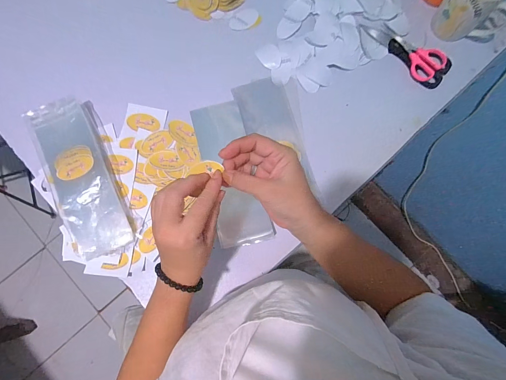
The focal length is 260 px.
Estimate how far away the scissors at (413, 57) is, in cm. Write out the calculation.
Edge pixels: (359, 23), (442, 79)
Real size parallel to the image plane ≈ 19.8 cm
Apparent size = √((442 − 359)² + (79 − 23)²) = 100 px
Distance from the camera = focal length × real size ÷ apparent size = 260 × 19.8 ÷ 100 = 51.5 cm
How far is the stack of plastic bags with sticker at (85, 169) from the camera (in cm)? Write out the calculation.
Edge pixels: (54, 101), (110, 254)
Real size parallel to the image plane ≈ 28.6 cm
Apparent size = √((110 − 54)² + (254 − 101)²) = 163 px
Distance from the camera = focal length × real size ÷ apparent size = 260 × 28.6 ÷ 163 = 45.6 cm
